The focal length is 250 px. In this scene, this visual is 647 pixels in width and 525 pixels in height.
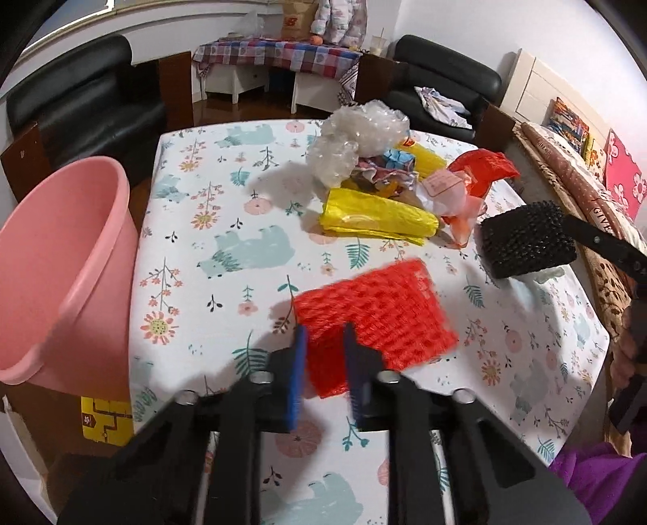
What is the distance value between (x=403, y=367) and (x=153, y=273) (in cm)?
16.3

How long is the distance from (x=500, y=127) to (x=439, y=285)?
134.8 centimetres

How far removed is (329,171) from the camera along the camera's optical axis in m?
0.171

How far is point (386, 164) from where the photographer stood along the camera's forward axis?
0.643 ft

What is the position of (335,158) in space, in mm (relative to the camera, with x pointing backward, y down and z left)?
(-168, -78, -8)

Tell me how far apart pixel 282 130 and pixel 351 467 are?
0.323 m

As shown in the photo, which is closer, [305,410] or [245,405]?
[245,405]

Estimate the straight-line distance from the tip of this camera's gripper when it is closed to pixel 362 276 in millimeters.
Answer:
41

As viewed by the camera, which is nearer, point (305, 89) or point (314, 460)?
point (314, 460)

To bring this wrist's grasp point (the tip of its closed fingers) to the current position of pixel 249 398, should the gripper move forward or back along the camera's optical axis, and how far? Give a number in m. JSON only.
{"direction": "back", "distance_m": 0.065}

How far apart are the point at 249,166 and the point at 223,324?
160 millimetres

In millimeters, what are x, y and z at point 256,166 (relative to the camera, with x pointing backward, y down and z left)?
(-225, -98, 66)

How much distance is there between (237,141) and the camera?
242mm

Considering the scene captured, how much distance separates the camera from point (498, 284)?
0.193 metres

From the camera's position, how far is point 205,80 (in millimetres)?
1435

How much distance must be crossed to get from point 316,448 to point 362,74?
151.1 cm

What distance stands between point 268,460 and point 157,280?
0.125 meters

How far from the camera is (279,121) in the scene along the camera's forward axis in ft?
0.892

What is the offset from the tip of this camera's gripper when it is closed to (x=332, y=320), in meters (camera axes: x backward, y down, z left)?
(0.000, -0.006, -0.004)

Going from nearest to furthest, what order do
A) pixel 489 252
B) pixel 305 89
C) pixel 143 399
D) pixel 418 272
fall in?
pixel 143 399 < pixel 418 272 < pixel 489 252 < pixel 305 89

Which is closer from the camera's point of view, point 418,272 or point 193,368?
point 193,368

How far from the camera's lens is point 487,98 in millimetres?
1150

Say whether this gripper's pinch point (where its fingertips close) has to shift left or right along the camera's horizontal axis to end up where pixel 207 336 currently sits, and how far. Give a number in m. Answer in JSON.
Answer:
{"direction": "left", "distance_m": 0.067}

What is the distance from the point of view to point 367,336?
127 mm

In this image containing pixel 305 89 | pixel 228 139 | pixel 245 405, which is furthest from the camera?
pixel 305 89

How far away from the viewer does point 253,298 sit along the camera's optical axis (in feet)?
0.486

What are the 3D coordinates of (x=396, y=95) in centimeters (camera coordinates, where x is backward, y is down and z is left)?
(-109.5, -93.8, -39.8)
